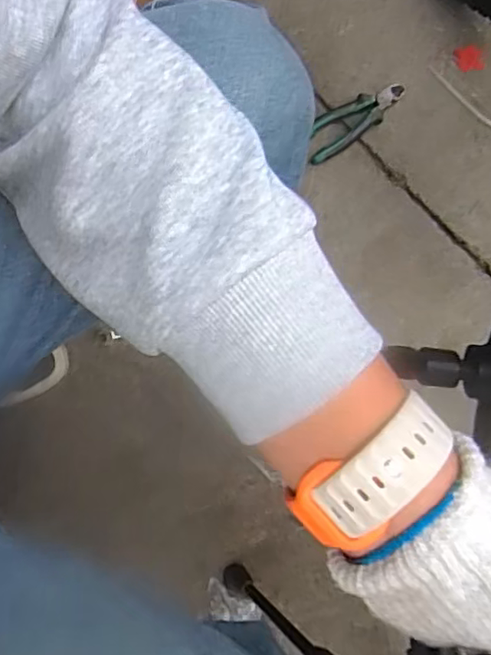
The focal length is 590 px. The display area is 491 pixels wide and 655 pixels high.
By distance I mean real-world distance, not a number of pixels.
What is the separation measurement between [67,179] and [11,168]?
0.035 m

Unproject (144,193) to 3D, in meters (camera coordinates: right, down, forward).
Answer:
(-0.038, -0.051, 0.214)

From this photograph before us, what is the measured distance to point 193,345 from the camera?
9.17 inches

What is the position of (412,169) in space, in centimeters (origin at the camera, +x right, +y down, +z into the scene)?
(21.7, -20.7, 77.0)

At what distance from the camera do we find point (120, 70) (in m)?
0.208

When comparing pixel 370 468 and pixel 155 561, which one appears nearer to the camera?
pixel 370 468

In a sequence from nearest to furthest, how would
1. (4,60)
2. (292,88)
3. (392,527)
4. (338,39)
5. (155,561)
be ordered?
(4,60) < (392,527) < (292,88) < (155,561) < (338,39)

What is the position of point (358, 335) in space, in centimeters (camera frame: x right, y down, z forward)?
(4.2, 0.2, 22.9)

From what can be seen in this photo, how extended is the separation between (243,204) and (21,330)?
19.3 centimetres

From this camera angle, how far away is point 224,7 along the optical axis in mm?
306

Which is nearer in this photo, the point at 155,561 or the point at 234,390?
the point at 234,390

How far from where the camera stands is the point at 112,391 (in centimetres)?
68.2

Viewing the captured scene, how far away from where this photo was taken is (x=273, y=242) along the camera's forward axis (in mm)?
218

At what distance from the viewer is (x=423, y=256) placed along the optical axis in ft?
2.486

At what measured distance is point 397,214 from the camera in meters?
0.762

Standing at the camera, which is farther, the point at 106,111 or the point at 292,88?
the point at 292,88

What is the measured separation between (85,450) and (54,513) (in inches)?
2.86

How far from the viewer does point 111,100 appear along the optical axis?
20.9cm

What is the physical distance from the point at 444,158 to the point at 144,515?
1.897 ft

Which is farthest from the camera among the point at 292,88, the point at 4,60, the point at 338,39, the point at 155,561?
the point at 338,39

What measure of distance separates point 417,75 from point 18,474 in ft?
2.358

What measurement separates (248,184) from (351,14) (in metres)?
0.700

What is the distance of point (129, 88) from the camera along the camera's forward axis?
0.694 feet
